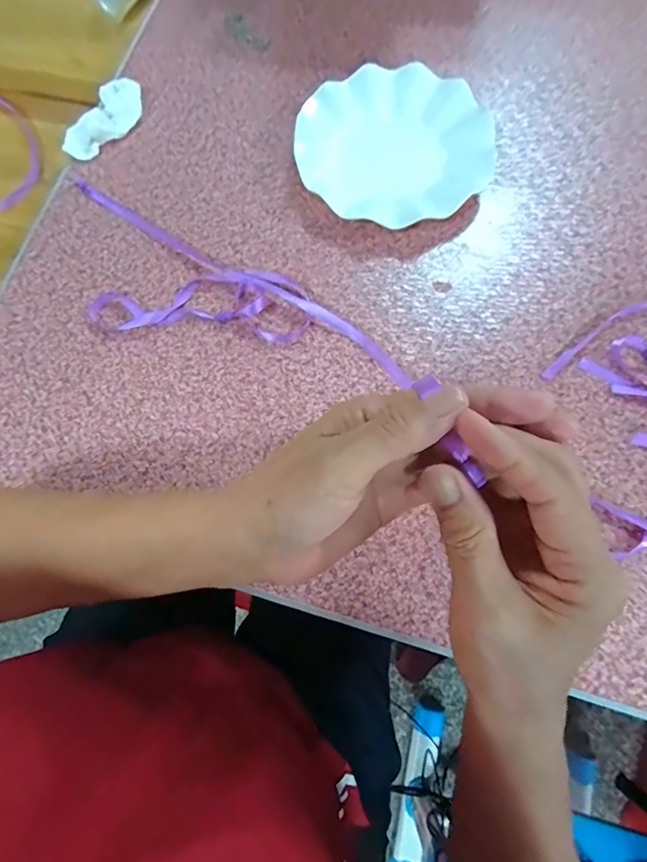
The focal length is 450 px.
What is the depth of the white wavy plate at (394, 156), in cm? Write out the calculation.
Edges: (293, 146), (495, 146)
Actual size ≈ 19.5 cm
Apparent size = 495 - 293 = 202 px
Depth = focal length × actual size / apparent size = 450 × 19.5 / 202 = 43.4 cm
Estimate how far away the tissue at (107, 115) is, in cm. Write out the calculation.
Edges: (137, 82), (76, 159)
Actual size ≈ 10.1 cm
Apparent size = √((137 - 76)² + (159 - 82)²) = 98 px
Depth = focal length × actual size / apparent size = 450 × 10.1 / 98 = 46.4 cm
